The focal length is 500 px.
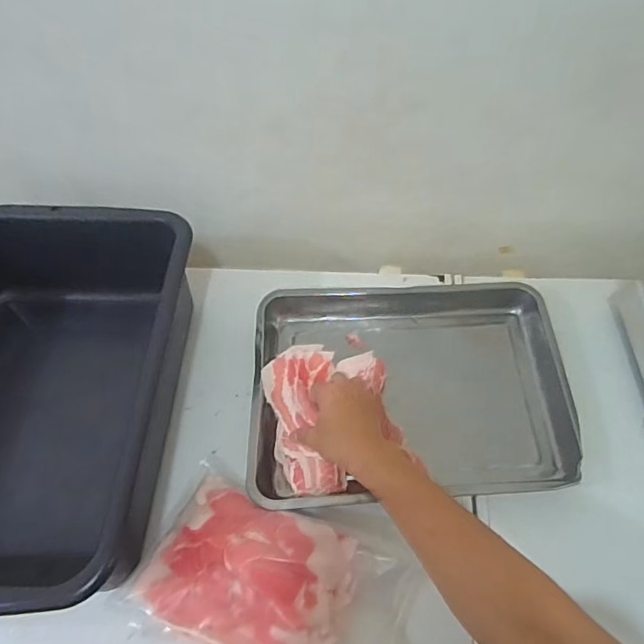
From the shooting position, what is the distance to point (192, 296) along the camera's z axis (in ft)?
2.74

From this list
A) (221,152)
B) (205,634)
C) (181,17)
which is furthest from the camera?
(221,152)

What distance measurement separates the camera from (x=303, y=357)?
71.2 centimetres

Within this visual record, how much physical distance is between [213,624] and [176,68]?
729 millimetres

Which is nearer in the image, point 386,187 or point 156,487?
point 156,487

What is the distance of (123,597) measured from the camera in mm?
551

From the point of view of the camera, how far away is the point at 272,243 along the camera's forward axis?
3.167ft

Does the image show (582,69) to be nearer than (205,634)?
No

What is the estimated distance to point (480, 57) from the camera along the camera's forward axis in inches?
31.57

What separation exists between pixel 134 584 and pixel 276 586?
0.17m

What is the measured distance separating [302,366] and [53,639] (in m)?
0.43

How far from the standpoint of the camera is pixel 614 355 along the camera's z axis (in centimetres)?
72.7

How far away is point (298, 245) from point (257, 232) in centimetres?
7.4

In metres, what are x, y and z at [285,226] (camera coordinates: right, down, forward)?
(-0.059, -0.161, 0.937)

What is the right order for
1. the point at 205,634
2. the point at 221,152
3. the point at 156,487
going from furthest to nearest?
the point at 221,152
the point at 156,487
the point at 205,634

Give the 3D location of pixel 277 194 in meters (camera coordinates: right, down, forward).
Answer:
(-0.069, -0.206, 0.900)

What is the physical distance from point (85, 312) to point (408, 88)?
2.010 feet

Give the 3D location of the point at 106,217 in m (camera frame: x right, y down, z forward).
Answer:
(-0.295, -0.137, 0.770)

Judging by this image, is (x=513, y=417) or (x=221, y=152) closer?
(x=513, y=417)

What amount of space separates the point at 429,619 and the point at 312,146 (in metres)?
0.70

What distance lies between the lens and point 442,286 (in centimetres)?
83.7

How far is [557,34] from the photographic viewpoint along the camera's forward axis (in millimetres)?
777

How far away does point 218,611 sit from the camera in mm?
520
